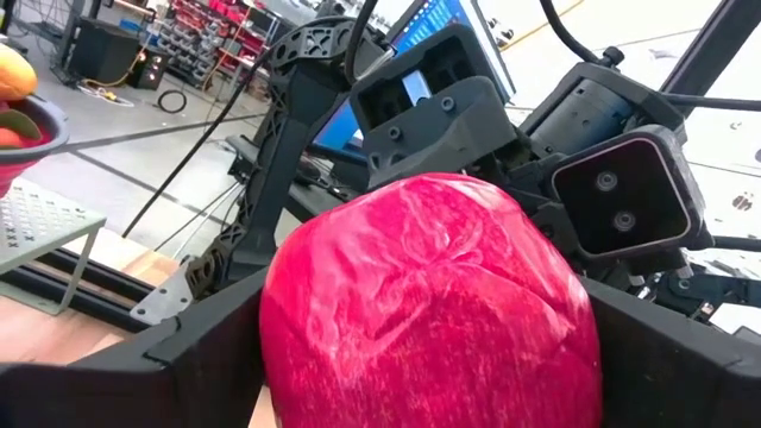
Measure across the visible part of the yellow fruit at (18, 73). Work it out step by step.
Real size: about 4.1 cm
Edge pixels: (18, 54), (18, 99)
Size in the image = 99 - 54 = 45 px
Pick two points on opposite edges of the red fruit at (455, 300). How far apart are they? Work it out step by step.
Real size: about 6.7 cm
Edge pixels: (262, 300), (587, 300)
Size in the image = 587 - 262 = 325 px
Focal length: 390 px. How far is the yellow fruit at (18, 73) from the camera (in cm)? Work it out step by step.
Distance = focal length * real size / size in the image = 390 * 4.1 / 45 = 35.5 cm
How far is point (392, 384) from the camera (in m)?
0.07
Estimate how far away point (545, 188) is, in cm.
17.5
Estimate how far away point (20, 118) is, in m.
0.35
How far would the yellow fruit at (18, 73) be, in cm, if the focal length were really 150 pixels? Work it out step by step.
Distance = focal length * real size / size in the image = 150 * 4.1 / 45 = 13.7 cm
